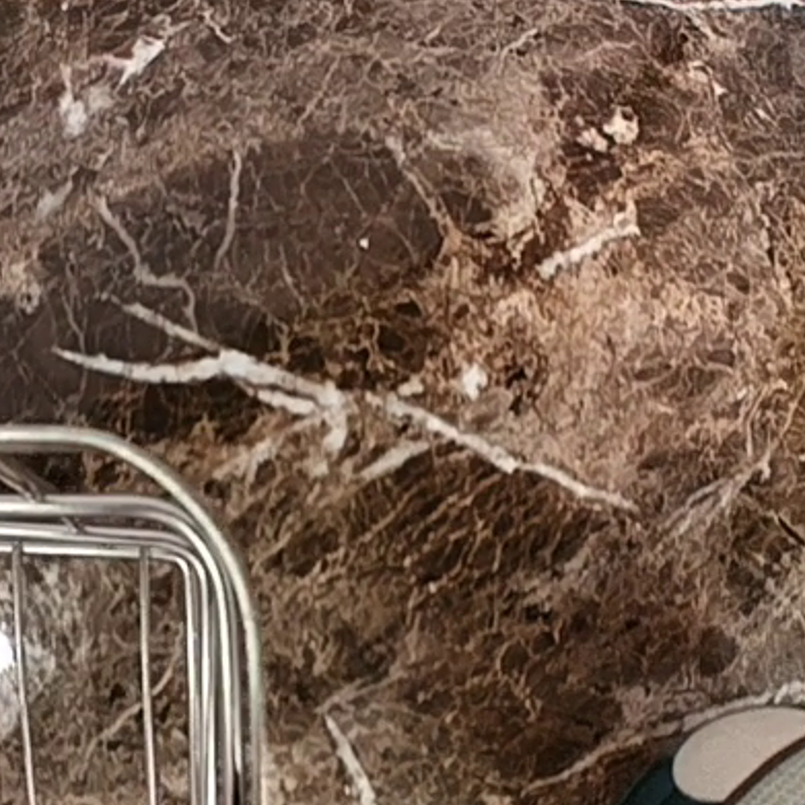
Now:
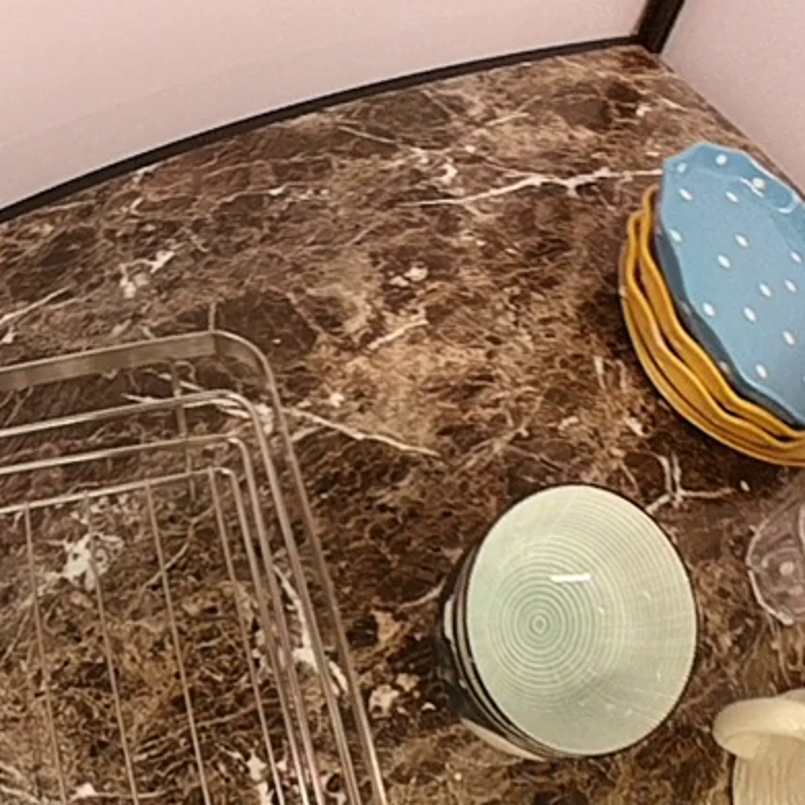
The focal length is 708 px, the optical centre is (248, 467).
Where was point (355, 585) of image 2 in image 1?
[462, 754]
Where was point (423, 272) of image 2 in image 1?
[632, 129]
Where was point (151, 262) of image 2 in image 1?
[121, 62]
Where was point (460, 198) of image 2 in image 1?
[682, 2]
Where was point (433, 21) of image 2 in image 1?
out of view
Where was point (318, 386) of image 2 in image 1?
[440, 349]
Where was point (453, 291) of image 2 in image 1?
[681, 174]
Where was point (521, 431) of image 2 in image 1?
[763, 467]
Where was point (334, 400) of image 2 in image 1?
[469, 383]
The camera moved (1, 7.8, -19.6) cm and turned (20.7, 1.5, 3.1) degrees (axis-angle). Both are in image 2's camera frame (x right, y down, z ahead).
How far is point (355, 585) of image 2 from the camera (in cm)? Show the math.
Same point in image 1: (462, 754)
Lens distortion: too large to triangulate
Estimated depth ≈ 33.9 cm
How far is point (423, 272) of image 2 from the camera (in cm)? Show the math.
Same point in image 1: (632, 129)
Lens distortion: too large to triangulate
Estimated depth ≈ 42.2 cm
